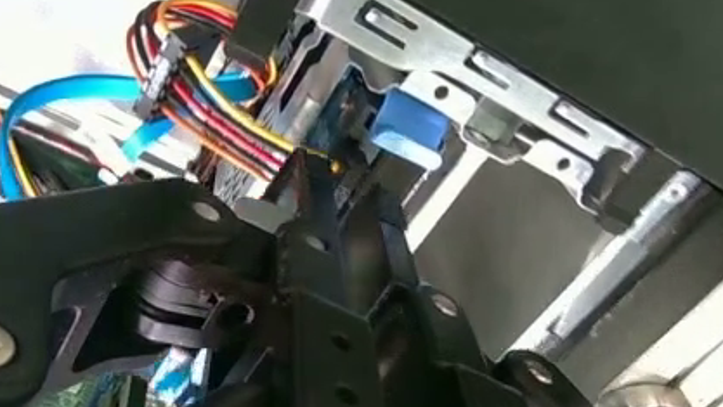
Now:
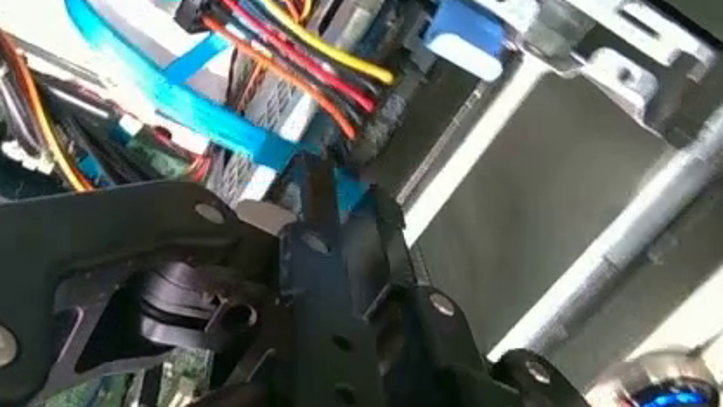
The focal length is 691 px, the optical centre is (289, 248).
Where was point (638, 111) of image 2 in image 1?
[577, 193]
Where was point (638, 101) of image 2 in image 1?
[576, 184]
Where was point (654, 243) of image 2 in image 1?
[594, 319]
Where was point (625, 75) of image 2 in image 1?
[561, 162]
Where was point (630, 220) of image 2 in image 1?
[572, 296]
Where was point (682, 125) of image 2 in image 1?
[614, 214]
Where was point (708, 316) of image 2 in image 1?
[682, 351]
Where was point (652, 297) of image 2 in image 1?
[594, 368]
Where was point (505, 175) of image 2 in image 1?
[472, 226]
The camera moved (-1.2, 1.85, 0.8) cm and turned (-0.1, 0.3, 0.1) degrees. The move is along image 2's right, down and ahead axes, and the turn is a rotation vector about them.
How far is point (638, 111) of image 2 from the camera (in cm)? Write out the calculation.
Same point in image 1: (577, 193)
Lens distortion: small
Corrected for the turn = (577, 193) rotated by (0.1, -0.3, -0.1) degrees = (573, 191)
Shift in y = 191 - 111 = 80 px
Pixels from centre = 191 - 248 = -57 px
Depth = (focal length * move down - pixels from centre * move ahead) / shift = (691 * 1.85 - (-57) * 0.8) / 80 = (1278.35 - (-45.6)) / 80 = 1323.95 / 80 = 16.5 cm
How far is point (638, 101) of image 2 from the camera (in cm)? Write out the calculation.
Same point in image 1: (576, 184)
Lens distortion: small
Corrected for the turn = (576, 184) rotated by (0.1, -0.3, -0.1) degrees = (572, 182)
Shift in y = 182 - 101 = 81 px
Pixels from centre = 182 - 248 = -66 px
Depth = (focal length * move down - pixels from centre * move ahead) / shift = (691 * 1.85 - (-66) * 0.8) / 81 = (1278.35 - (-52.8)) / 81 = 1331.15 / 81 = 16.4 cm
